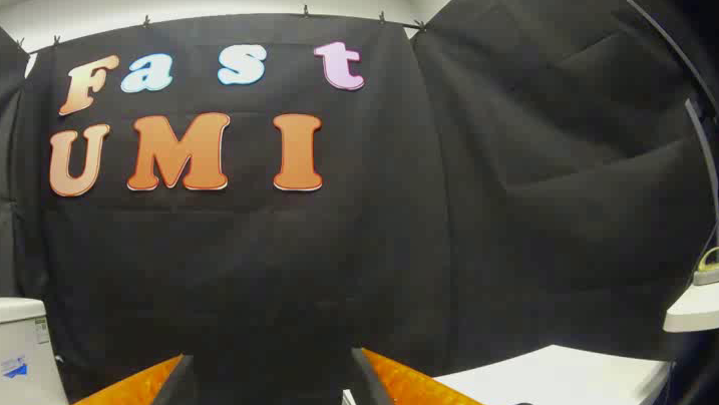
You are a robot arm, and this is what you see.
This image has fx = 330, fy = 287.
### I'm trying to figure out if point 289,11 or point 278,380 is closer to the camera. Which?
Point 278,380

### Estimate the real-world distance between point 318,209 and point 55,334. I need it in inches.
53.2 inches

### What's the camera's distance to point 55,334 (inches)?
33.8 inches

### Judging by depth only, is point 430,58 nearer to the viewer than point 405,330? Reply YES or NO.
NO

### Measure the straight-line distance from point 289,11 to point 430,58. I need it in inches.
31.4 inches

